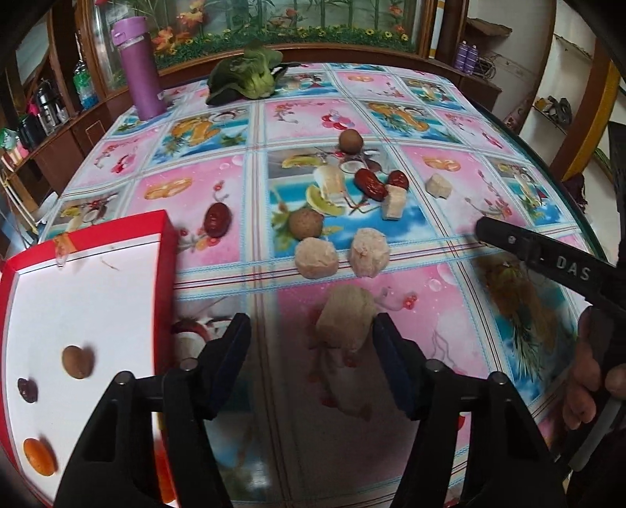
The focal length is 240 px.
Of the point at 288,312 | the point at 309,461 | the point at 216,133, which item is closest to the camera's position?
the point at 309,461

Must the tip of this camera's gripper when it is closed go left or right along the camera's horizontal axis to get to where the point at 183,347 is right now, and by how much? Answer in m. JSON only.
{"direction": "left", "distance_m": 0.073}

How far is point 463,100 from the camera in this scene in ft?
1.23

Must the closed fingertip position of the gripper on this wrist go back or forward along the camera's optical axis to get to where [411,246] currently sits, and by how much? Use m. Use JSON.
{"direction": "forward", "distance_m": 0.027}

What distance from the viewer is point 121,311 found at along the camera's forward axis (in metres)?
0.12

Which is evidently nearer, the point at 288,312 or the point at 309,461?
the point at 309,461

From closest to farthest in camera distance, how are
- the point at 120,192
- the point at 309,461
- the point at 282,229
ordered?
the point at 309,461 < the point at 282,229 < the point at 120,192

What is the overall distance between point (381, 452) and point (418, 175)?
22.1cm

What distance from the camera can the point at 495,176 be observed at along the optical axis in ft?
0.72

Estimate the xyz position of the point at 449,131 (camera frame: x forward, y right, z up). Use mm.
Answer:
(273, 202, 184)

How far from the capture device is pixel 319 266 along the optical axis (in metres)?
0.14

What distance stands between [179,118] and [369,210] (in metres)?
0.32

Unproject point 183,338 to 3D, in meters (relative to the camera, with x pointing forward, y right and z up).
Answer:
(0.120, -0.074, -0.047)

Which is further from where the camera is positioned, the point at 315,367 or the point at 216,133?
the point at 216,133

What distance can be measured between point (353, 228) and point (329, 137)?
0.13 metres

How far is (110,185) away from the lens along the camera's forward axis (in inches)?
8.00

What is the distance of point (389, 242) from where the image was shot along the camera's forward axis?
6.28 inches

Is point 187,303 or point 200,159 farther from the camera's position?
point 200,159

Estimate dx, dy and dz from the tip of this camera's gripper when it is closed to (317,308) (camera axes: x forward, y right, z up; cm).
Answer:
(0.3, 0.4, 0.6)

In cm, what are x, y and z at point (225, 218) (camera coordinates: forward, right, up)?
(15.7, -5.8, 2.7)

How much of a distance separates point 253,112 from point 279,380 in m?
0.31

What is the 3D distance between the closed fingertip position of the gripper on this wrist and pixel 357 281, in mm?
37

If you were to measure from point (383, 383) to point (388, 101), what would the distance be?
0.39m

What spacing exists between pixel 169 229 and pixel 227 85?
0.27 meters

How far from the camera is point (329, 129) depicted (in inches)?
9.60

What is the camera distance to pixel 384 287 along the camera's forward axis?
5.56 inches

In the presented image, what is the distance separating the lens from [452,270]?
0.15 m
